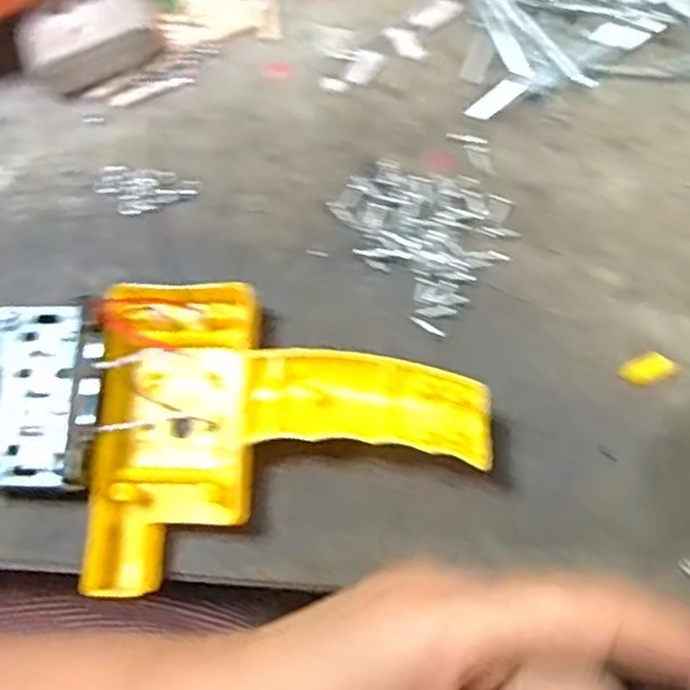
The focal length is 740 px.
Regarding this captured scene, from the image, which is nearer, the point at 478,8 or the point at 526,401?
the point at 526,401

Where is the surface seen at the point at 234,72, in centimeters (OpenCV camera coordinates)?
(-5.6, -13.7, 37.1)

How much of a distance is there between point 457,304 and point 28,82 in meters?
0.237

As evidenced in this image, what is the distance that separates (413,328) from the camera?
1.102 ft

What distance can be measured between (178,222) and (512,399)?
174 millimetres

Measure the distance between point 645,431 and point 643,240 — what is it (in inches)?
3.54

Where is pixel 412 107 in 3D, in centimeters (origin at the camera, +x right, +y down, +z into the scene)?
(3.3, -11.7, 36.7)

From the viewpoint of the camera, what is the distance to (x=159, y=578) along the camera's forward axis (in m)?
0.301

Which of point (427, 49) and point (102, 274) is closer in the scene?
point (102, 274)

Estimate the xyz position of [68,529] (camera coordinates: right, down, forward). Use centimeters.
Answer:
(-12.0, 8.0, 31.4)

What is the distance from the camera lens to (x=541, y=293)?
344mm

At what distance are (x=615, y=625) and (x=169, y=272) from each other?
242 millimetres

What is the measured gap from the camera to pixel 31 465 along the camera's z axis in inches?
11.58

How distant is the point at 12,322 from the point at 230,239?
104mm

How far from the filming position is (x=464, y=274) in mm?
342

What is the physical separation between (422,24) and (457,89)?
4.1cm

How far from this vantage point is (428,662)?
0.539 feet

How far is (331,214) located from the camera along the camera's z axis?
0.352m

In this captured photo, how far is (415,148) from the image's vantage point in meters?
0.362

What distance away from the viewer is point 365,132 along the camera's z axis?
1.196 ft

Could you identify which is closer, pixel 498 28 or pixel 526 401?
pixel 526 401
